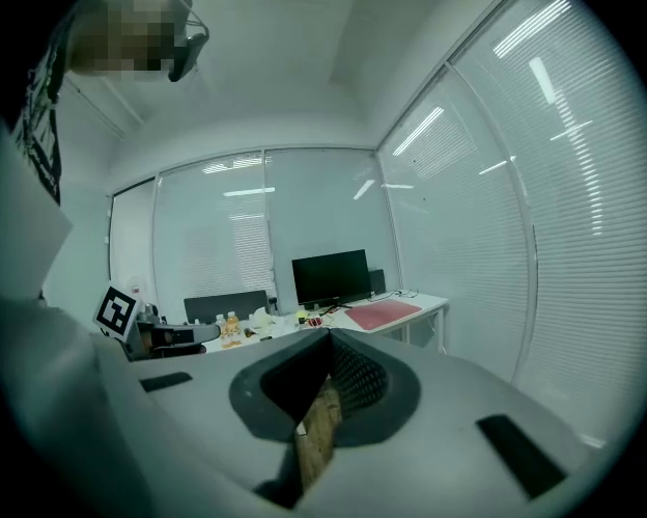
Input: Need depth of the spot at pixel (318, 298) from the camera. Roughly is fine.
Output: 4 ft.
Input: Need depth of the spot at pixel (346, 118) from the camera. Roughly is fine.
Output: 5 ft.
Input: Need depth of the spot at pixel (249, 239) from the camera. Roughly is fine.
Output: 4 ft.
